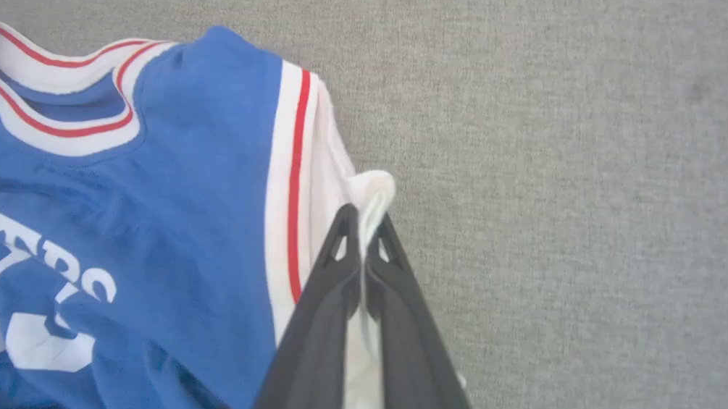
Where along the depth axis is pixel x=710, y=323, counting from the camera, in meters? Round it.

Roughly 0.14 meters.

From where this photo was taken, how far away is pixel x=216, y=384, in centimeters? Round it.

Roughly 14 centimeters.

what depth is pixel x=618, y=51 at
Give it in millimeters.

Roughly 158 millimeters.

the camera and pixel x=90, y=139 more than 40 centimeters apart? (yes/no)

No.

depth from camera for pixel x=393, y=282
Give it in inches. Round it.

Roughly 3 inches.

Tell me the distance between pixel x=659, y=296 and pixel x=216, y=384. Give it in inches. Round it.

Roughly 7 inches.

